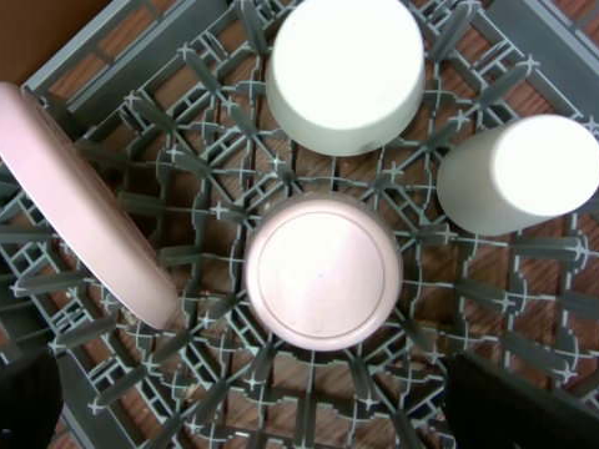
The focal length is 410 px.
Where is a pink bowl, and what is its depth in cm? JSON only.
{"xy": [323, 263], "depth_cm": 26.2}
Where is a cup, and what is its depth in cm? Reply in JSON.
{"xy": [346, 74], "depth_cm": 26.5}
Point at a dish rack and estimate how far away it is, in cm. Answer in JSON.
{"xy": [149, 87], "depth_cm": 37.8}
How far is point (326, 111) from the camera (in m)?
0.270
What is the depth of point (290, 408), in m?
0.351
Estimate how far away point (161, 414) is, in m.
0.362
